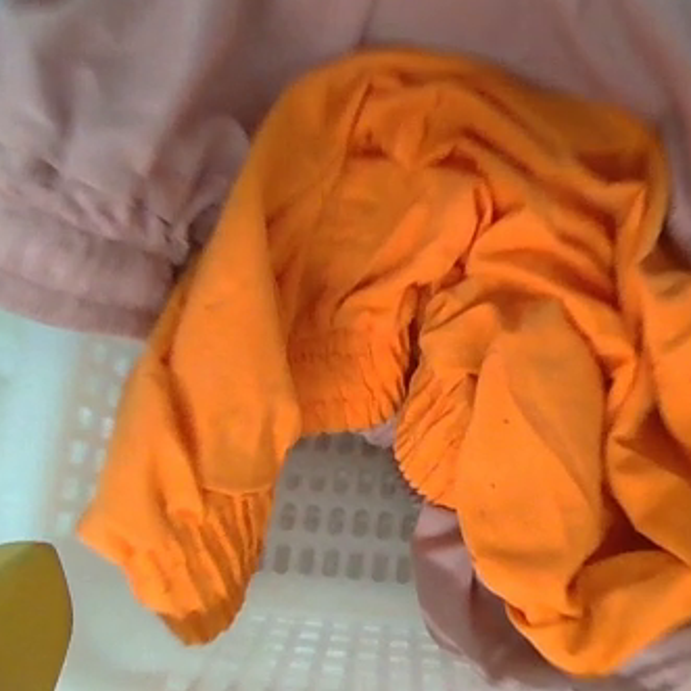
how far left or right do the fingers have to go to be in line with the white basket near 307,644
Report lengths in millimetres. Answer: Best guess: 47 millimetres to the left.
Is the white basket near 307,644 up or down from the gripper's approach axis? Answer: It's down in the gripper's frame.
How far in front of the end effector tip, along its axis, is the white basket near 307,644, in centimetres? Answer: It's 12.1 centimetres.
